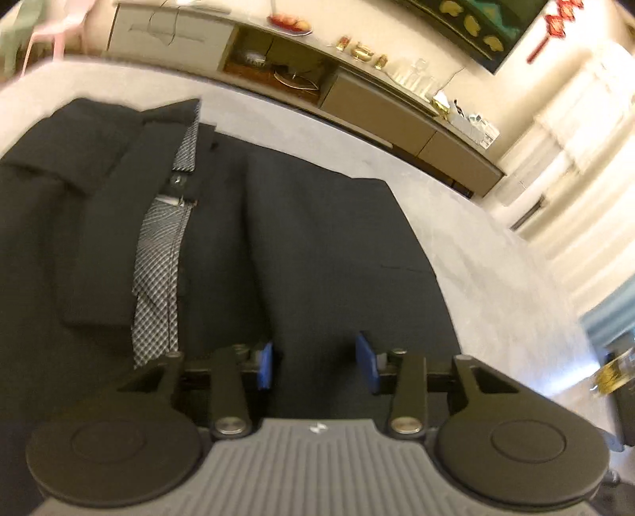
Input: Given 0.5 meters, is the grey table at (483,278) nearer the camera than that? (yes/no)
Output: yes
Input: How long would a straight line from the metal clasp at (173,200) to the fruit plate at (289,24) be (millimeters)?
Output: 1441
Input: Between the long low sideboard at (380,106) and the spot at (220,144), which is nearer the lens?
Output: spot at (220,144)
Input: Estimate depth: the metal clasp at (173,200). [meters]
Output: 0.164
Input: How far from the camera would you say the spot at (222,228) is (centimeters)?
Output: 16.7
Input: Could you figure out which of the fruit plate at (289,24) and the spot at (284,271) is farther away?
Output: fruit plate at (289,24)
